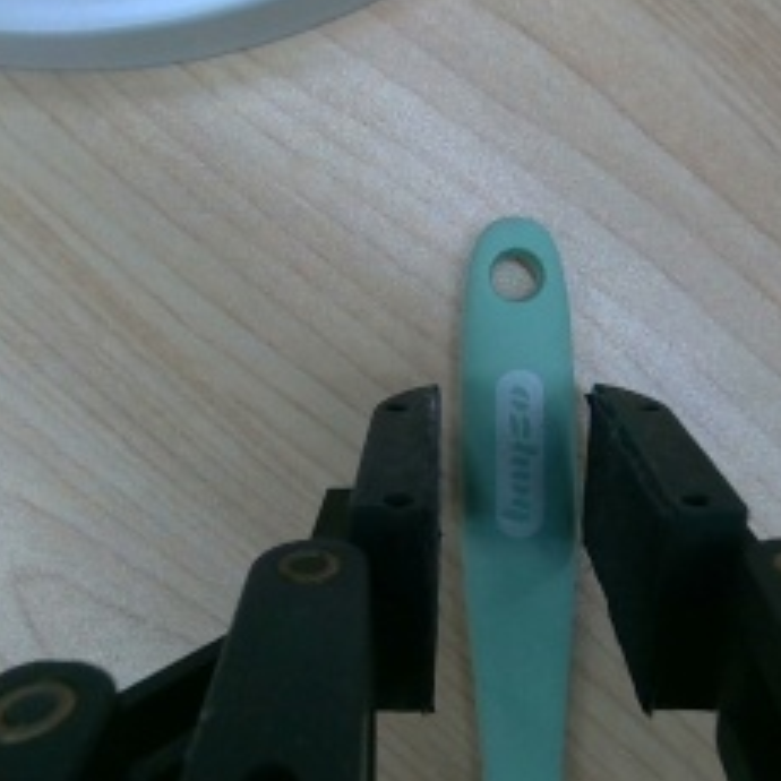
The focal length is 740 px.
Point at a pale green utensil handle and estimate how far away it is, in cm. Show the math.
Location: (517, 555)
Edges: (463, 512), (582, 512)
Size in pixels = 582 - 463 = 119 px
Physical size: about 1.6 cm
Distance = focal length * physical size / size in pixels = 740 * 1.6 / 119 = 9.9 cm
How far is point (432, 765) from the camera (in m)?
0.120
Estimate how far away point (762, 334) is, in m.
0.116
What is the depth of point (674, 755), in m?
0.121
